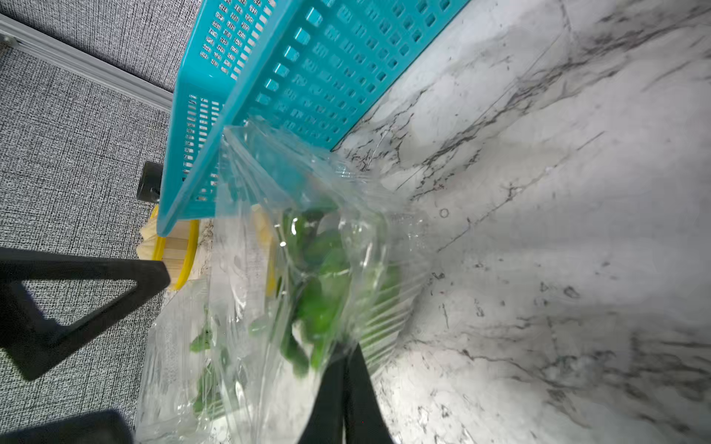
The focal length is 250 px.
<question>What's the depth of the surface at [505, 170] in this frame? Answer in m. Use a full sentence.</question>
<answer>Along the camera's viewing axis, the surface at [505, 170] is 0.132 meters out.</answer>
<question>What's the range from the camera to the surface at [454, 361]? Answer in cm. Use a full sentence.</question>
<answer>The range from the camera to the surface at [454, 361] is 13.2 centimeters.</answer>
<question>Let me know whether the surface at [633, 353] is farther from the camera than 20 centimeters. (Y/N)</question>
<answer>N</answer>
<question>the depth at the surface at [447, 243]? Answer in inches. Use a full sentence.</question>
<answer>The camera sees the surface at [447, 243] at a depth of 5.8 inches.</answer>
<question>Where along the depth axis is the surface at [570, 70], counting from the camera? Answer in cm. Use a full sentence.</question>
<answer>The estimated depth of the surface at [570, 70] from the camera is 12.0 centimeters.</answer>
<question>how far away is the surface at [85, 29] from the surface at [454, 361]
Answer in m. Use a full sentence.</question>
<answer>Between the surface at [454, 361] and the surface at [85, 29], the distance is 0.919 meters.</answer>
